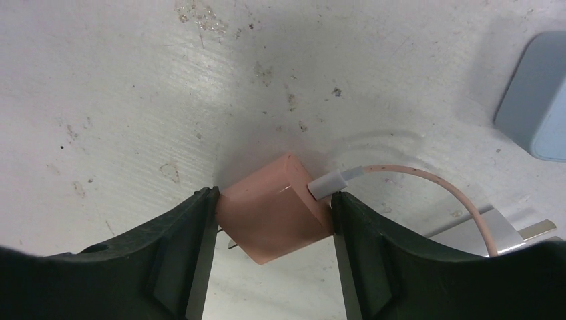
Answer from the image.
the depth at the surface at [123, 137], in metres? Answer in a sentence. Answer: It's 0.148m away.
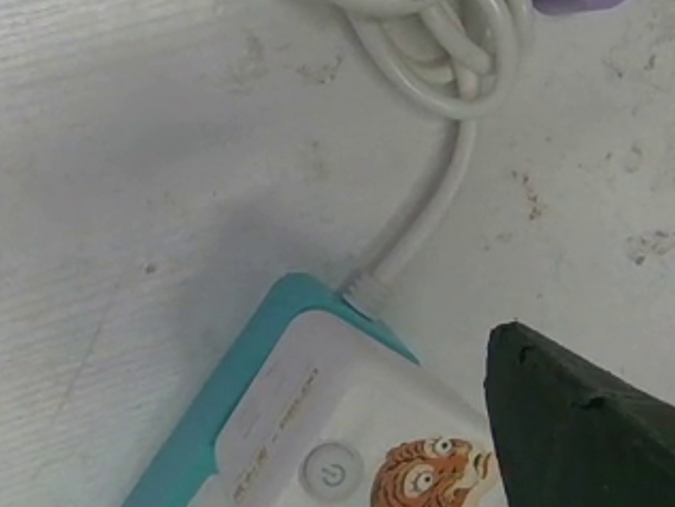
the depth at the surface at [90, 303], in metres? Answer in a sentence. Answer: It's 0.290m away.
